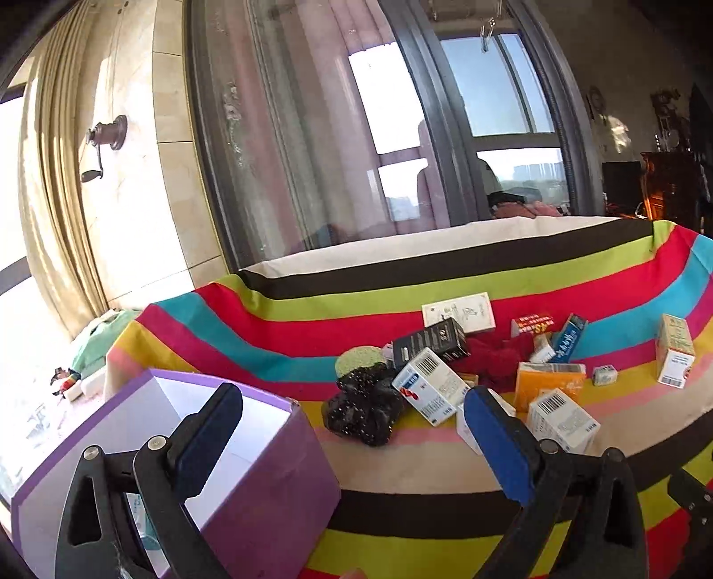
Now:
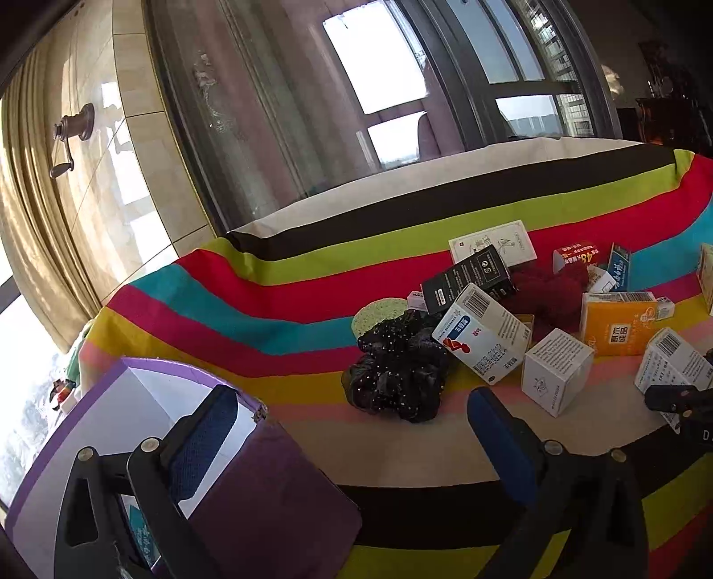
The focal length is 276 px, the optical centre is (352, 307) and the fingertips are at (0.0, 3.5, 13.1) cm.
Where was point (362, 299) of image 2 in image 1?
[346, 343]
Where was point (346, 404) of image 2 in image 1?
[322, 427]
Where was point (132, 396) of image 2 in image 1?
[153, 403]
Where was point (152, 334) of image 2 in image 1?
[173, 351]
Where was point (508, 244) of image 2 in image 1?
[471, 313]
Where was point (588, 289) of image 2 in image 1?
[529, 358]
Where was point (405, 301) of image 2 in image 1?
[381, 350]
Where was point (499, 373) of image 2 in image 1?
[439, 418]
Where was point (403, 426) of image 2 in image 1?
[363, 447]
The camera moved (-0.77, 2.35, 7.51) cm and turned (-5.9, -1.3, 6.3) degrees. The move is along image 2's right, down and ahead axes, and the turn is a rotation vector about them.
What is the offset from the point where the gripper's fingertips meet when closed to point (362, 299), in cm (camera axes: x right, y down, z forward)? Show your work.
In image 1: (346, 343)
Lens distortion: small
With the camera's turn undone = (346, 343) rotated by (5.9, 1.3, -6.3) degrees = (355, 315)
Parallax in y = 315 - 299 = 16 px
Pixels from centre = 315 - 307 = 8 px
Depth = (focal length * move down - pixels from centre * move ahead) / parallax = (276 * 2.35 - 8 * 7.51) / 16 = (648.6 - 60.08) / 16 = 588.52 / 16 = 36.8 cm
Right of the camera = (x - centre x) * depth / focal length = (362 - 352) * 36.8 / 276 = 1.3 cm
Down from the camera = (y - centre y) * depth / focal length = (299 - 307) * 36.8 / 276 = -1.1 cm
From the fingertips = (right, down, depth) - fingertips = (1.3, -1.1, 36.8) - (0.0, 3.5, 13.1) = (1.3, -4.6, 23.7) cm
Would closing now pinch that exact spot? no
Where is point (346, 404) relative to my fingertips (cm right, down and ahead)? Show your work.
In image 1: (322, 427)
Lens distortion: small
With the camera's turn undone = (322, 427) rotated by (5.9, 1.3, -6.3) degrees = (341, 397)
Parallax in y = 397 - 404 = -7 px, too small to triangulate
Estimated depth ~ 23.6 cm
Right of the camera ~ -0.5 cm
Down from the camera ~ 8.7 cm
From the fingertips = (right, down, depth) - fingertips = (-0.5, 8.7, 23.6) - (0.0, 3.5, 13.1) = (-0.5, 5.2, 10.5) cm
Would closing now pinch that exact spot? no
